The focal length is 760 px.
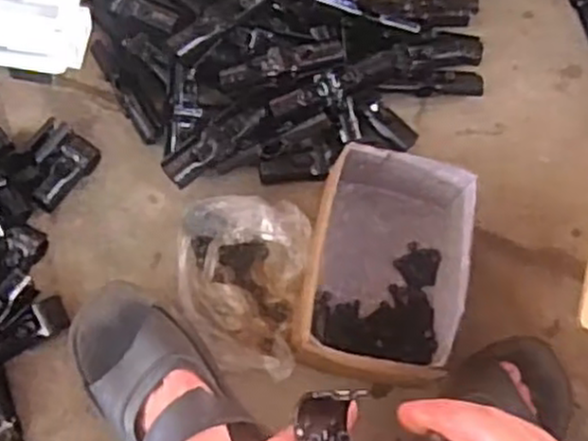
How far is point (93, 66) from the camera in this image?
2.747 feet

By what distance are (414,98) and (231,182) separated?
23.7cm

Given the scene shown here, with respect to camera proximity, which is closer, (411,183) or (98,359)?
(98,359)

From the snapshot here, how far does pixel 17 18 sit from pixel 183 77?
0.682 ft

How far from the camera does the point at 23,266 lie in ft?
2.342

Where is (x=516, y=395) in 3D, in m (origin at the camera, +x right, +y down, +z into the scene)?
(0.200, 0.156, 0.723)

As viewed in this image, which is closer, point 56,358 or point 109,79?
point 56,358

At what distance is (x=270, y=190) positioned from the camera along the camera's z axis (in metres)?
0.805

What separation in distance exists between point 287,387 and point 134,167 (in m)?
0.275

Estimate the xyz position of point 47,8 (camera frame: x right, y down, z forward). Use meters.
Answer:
(-0.210, -0.181, 0.620)

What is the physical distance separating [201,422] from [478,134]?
45.4 centimetres

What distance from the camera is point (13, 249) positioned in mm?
715

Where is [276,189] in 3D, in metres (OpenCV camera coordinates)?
(-0.019, -0.033, 0.805)

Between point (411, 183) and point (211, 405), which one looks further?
point (411, 183)

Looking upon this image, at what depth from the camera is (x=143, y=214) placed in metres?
0.785

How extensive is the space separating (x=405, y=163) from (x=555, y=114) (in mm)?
254

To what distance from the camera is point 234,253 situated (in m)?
0.768

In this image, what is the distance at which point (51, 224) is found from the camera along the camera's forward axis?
0.759 meters

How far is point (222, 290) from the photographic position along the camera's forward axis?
2.407 ft

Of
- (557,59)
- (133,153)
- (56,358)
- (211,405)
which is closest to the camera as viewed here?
(211,405)

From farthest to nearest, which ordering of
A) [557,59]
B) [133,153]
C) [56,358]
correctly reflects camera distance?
[557,59] > [133,153] > [56,358]

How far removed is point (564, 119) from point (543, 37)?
12.0 cm

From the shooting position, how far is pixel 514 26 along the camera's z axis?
3.021 feet
